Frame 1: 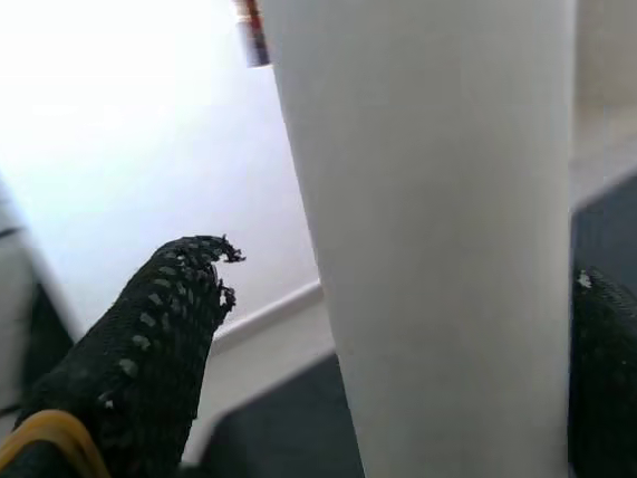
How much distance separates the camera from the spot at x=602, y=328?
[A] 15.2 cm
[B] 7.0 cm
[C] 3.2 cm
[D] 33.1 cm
[B]
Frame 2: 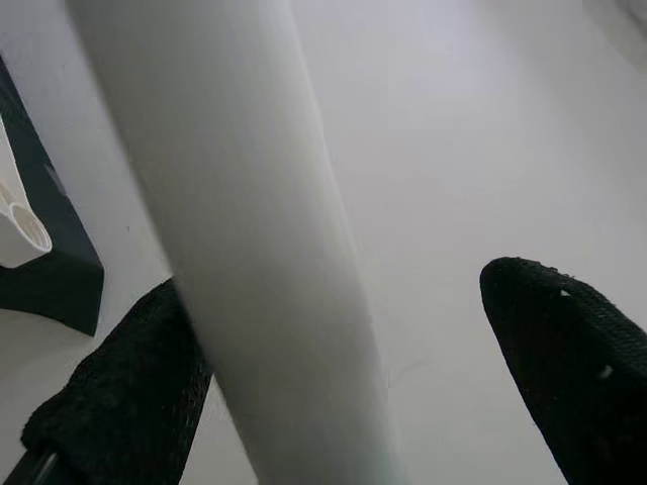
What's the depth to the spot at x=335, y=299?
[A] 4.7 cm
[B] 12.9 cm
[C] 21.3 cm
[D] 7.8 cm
[D]
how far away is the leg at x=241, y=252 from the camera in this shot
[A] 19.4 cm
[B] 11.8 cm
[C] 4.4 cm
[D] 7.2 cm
[D]
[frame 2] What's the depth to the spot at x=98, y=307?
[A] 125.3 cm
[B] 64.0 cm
[B]
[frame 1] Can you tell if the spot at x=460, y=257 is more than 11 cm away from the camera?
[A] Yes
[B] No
[B]
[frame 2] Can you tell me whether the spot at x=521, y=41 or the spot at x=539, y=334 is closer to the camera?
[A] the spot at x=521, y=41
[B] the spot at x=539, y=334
[B]
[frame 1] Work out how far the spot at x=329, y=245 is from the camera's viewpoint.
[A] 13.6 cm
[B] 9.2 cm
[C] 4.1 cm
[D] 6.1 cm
[D]
